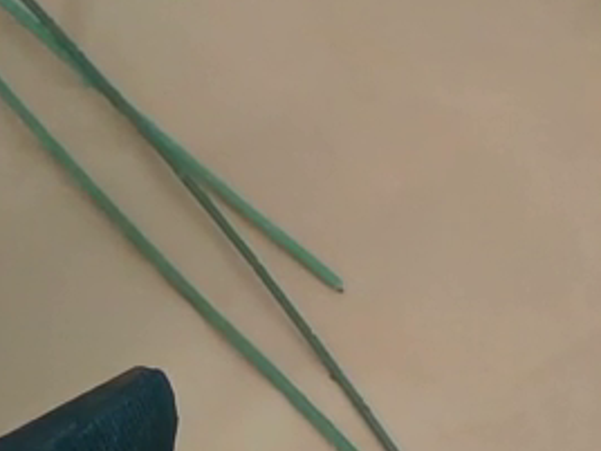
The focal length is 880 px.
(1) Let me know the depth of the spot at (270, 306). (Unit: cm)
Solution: 36.5 centimetres
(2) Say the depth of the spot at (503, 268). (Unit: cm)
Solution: 40.3 centimetres
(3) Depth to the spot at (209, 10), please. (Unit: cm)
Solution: 40.9 centimetres
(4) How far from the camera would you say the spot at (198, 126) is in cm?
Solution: 38.6 centimetres
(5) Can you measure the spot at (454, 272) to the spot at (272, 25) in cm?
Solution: 14.1 centimetres
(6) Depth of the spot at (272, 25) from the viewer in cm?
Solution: 41.5 centimetres
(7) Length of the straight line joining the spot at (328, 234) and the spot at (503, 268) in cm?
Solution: 8.5 centimetres
